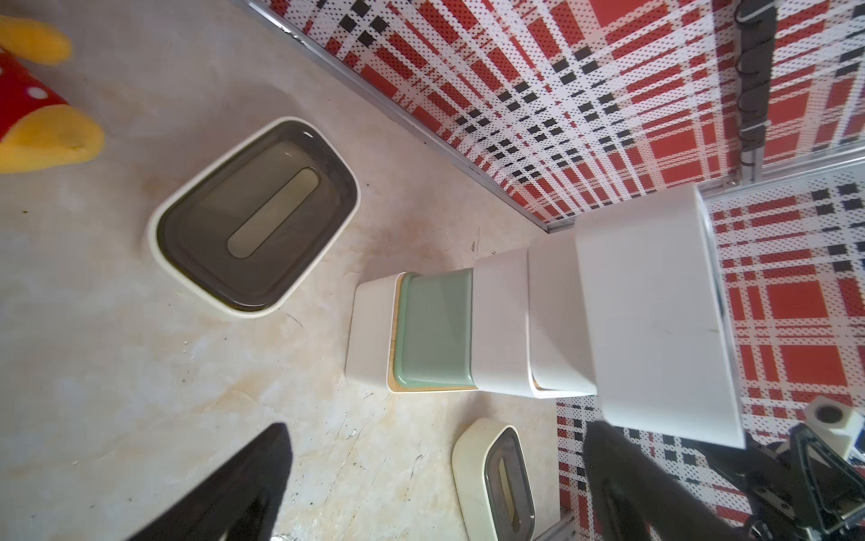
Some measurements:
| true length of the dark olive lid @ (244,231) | 7.3 inches |
